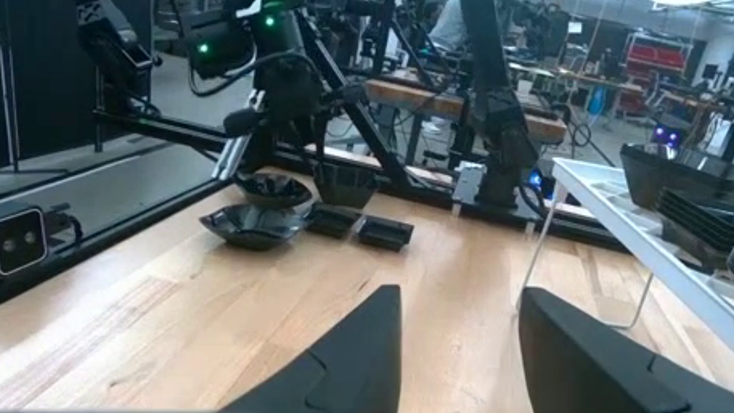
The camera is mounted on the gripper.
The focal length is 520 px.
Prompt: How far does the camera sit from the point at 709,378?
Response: 17.2 in

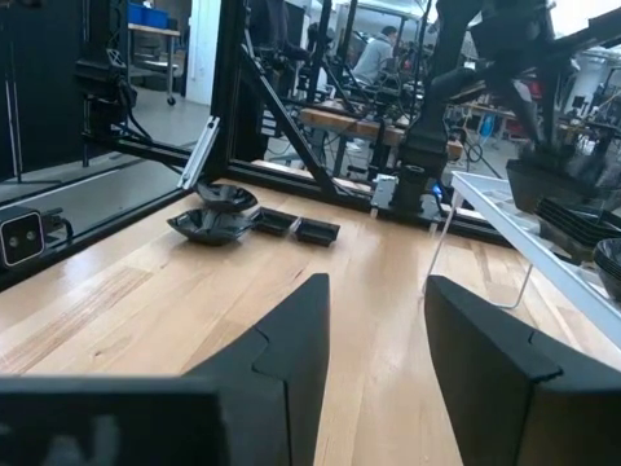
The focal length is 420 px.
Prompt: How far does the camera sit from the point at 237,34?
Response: 29.3 in

